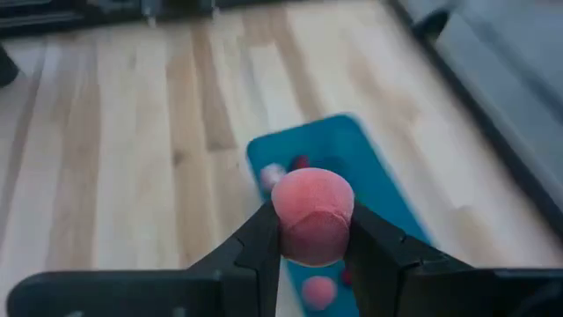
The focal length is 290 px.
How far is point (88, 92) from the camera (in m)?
0.405
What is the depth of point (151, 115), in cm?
38.7
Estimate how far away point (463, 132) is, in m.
0.393
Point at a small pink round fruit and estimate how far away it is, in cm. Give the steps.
Pixel: (319, 286)
Opposite edges: (302, 293), (335, 293)
Size in pixels = 335 - 302 = 33 px
Real size ≈ 3.0 cm
Distance from the camera = focal length * real size / size in pixels = 290 * 3.0 / 33 = 26.4 cm
